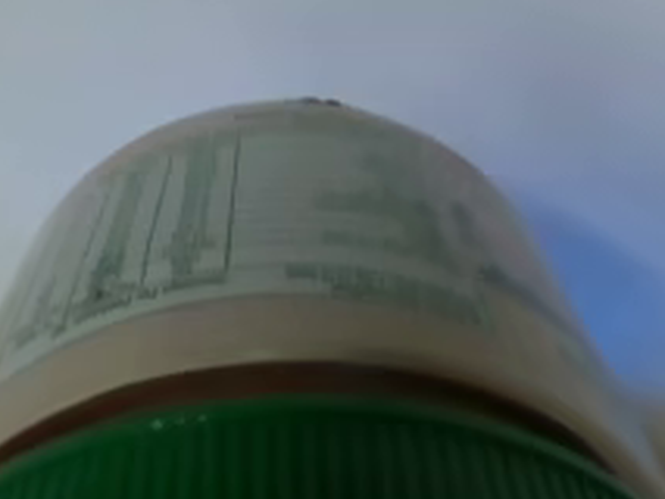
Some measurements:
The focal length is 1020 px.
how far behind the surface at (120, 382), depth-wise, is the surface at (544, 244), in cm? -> Just about 18.1 cm.
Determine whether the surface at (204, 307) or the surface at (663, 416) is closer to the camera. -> The surface at (204, 307), it seems.
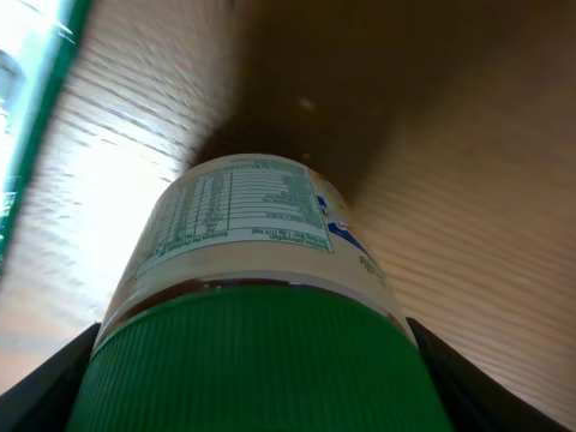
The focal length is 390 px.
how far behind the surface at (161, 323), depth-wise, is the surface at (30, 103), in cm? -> Just about 5.0 cm.
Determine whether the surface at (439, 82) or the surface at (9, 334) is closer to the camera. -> The surface at (439, 82), it seems.
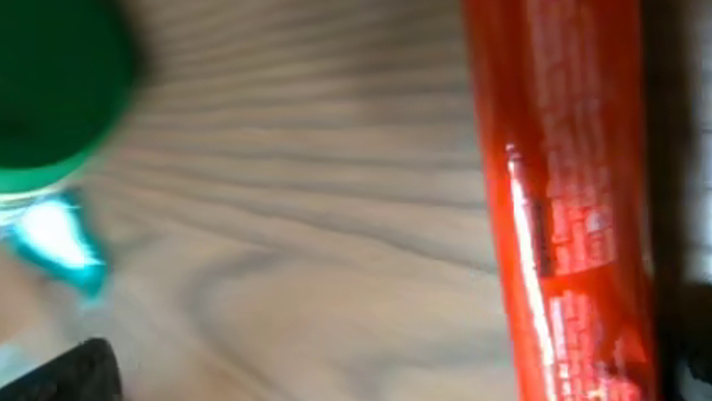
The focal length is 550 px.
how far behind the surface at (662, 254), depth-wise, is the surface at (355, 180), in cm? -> Just about 4.2 cm.
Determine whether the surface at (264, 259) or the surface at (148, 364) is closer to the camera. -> The surface at (264, 259), it seems.
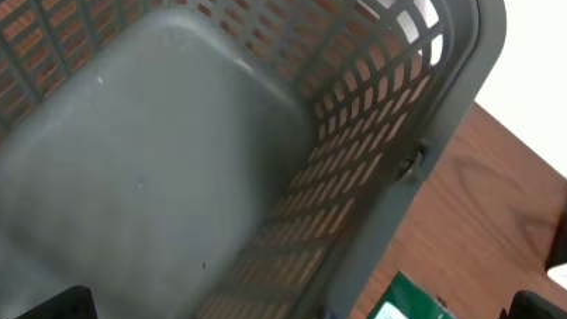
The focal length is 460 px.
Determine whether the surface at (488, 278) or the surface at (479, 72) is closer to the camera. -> The surface at (479, 72), it seems.
